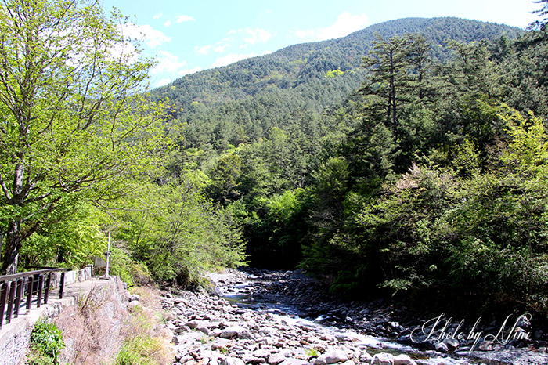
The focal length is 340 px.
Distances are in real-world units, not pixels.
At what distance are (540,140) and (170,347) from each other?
65.7 ft

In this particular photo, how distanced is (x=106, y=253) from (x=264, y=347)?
741 centimetres

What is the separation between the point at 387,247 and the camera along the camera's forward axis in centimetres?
2225

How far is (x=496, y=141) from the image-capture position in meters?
23.6

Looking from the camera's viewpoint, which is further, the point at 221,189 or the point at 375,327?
the point at 221,189

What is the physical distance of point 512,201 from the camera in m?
14.5

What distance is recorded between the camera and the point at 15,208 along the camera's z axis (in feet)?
25.6

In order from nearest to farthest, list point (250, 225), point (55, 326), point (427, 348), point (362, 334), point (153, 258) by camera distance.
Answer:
point (55, 326), point (427, 348), point (362, 334), point (153, 258), point (250, 225)

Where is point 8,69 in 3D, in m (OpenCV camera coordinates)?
(-6.62, -2.82, 8.41)

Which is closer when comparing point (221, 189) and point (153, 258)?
point (153, 258)

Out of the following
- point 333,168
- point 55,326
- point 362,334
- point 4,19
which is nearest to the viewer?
point 55,326

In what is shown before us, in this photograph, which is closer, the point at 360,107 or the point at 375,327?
the point at 375,327

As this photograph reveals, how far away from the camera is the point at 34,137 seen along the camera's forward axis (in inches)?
341

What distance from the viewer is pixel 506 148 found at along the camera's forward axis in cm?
2061

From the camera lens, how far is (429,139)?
2844 centimetres

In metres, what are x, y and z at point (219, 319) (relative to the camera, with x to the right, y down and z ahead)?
(-2.65, 6.65, 16.44)

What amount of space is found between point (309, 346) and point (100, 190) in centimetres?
908

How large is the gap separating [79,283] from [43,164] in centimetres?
459

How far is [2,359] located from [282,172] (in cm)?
6032

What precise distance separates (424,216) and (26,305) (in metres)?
19.0

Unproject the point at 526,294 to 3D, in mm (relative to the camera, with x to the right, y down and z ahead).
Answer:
(10284, 4544, 13758)

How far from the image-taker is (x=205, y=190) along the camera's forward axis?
63719 mm

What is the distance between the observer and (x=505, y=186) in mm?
15500
